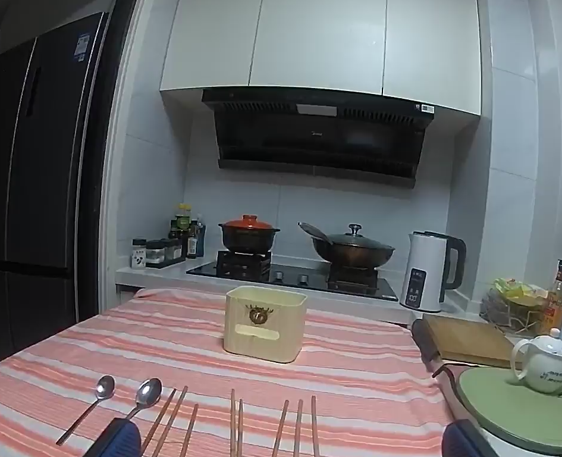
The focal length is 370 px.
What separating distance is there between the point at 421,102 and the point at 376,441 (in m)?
1.186

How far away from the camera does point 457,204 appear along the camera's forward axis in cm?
144.4

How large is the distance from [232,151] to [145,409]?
1303 mm

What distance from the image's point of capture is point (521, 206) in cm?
107.3

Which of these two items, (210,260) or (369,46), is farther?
(210,260)

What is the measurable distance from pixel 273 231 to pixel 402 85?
30.28 inches

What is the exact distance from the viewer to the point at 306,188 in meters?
1.711

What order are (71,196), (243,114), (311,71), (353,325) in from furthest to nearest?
1. (243,114)
2. (311,71)
3. (71,196)
4. (353,325)

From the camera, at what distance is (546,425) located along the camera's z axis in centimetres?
36.2

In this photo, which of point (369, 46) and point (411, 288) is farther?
point (369, 46)

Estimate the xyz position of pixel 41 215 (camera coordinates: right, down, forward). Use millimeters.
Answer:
(-955, -107, 1247)

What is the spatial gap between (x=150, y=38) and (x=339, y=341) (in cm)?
131.7

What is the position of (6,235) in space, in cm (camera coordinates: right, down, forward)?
(-121.8, -4.5, 130.0)

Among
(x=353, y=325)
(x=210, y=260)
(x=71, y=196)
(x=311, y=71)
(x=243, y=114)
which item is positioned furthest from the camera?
(x=210, y=260)

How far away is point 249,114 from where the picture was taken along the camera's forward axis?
5.007 feet

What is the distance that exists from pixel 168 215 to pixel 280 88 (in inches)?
30.03

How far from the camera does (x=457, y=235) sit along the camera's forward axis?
54.78 inches

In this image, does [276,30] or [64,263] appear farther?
[276,30]

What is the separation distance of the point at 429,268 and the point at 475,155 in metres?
0.554

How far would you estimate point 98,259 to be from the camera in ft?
3.873

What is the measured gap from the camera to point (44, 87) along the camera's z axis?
124.5cm

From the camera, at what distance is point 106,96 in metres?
1.156

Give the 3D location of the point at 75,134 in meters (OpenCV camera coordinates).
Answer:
(-0.763, -0.397, 1.203)
